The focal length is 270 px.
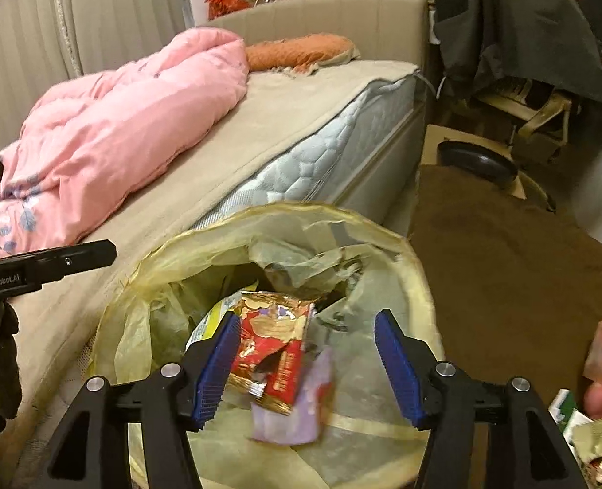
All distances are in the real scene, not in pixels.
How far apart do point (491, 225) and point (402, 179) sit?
0.85m

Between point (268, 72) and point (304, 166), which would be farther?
point (268, 72)

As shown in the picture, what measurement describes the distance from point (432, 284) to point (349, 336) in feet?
0.26

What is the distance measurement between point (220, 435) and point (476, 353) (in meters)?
0.18

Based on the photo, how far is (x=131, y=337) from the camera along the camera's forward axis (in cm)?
19.6

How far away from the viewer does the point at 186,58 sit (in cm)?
63.6

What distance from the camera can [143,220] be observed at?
1.010ft

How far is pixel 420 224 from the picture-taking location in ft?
0.81

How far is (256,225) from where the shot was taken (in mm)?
254

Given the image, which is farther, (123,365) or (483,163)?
(483,163)

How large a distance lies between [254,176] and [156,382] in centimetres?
32.3

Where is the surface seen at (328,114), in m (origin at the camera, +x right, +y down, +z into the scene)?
(0.049, -0.241, 0.464)

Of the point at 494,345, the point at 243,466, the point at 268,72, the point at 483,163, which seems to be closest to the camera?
the point at 243,466

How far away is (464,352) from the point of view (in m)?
0.16

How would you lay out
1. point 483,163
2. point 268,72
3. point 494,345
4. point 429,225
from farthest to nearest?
point 268,72 → point 483,163 → point 429,225 → point 494,345

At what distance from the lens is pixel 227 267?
28.0cm

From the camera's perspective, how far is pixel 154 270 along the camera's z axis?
231 millimetres

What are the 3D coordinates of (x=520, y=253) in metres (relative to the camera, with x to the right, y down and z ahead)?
(0.217, 0.008, 0.207)

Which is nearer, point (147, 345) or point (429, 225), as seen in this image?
point (147, 345)

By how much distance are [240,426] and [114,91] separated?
0.79 meters

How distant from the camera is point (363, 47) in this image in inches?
36.03

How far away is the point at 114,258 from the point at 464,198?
0.34 meters

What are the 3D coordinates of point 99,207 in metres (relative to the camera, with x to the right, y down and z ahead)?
(-0.285, -0.052, 0.307)
